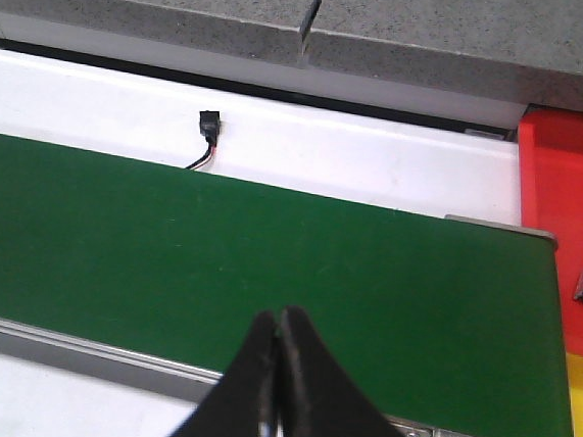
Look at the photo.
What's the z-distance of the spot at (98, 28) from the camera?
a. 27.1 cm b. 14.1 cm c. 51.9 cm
c

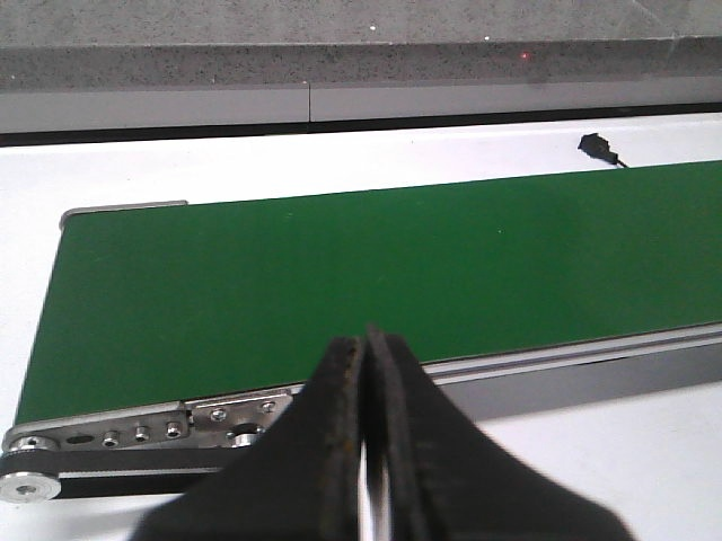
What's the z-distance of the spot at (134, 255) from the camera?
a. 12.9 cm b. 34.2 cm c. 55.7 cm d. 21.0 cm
b

